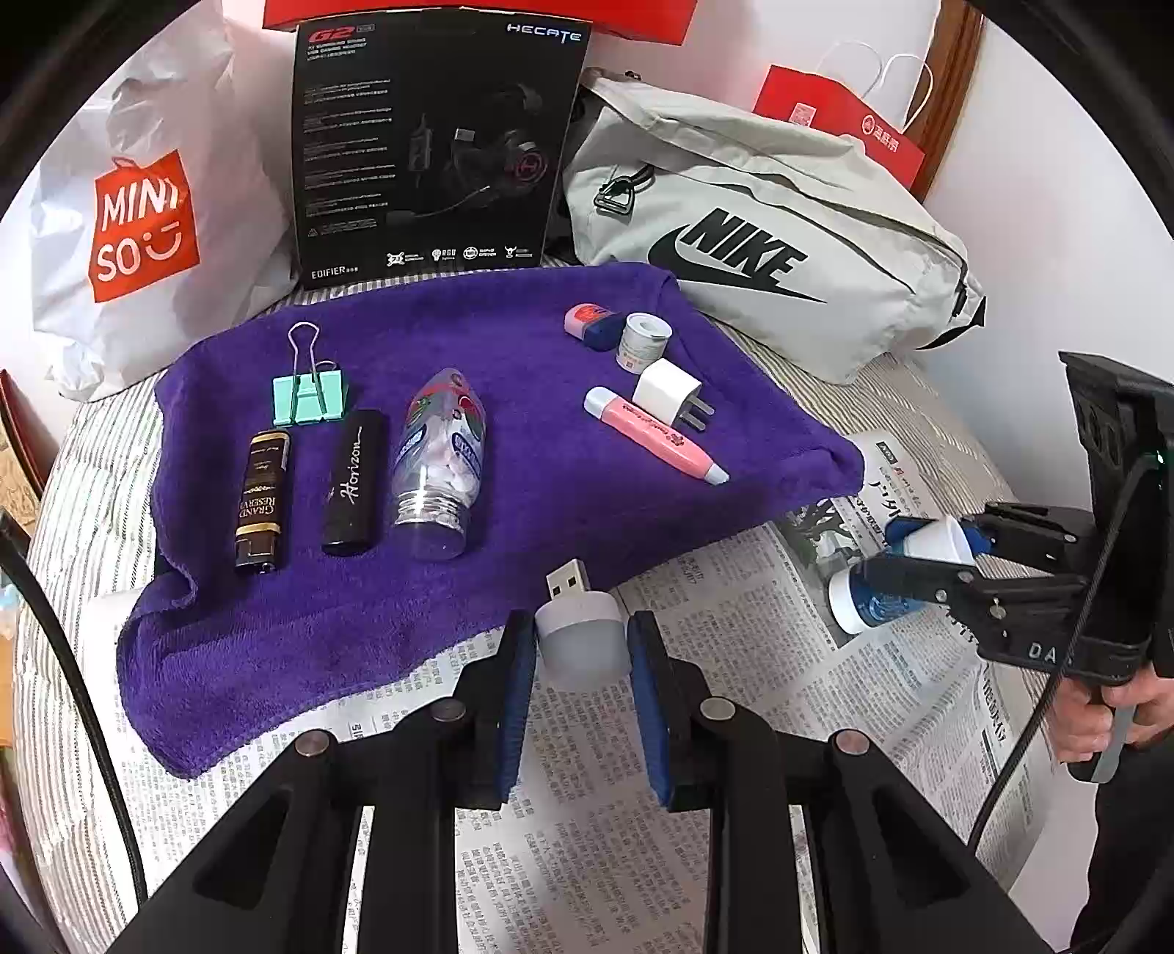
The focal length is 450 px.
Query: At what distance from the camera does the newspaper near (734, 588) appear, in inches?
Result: It's roughly 8.1 in from the lens.
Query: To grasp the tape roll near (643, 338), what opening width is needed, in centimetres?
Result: I'd put it at 2.8 cm.
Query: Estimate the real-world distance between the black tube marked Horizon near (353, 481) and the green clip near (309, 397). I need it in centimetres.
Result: It comes to 6.9 cm.
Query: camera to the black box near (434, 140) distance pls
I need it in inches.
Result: Around 9.1 in.
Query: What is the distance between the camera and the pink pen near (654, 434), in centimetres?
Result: I'd say 23.4 cm.
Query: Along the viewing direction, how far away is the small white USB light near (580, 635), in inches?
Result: About 4.4 in.
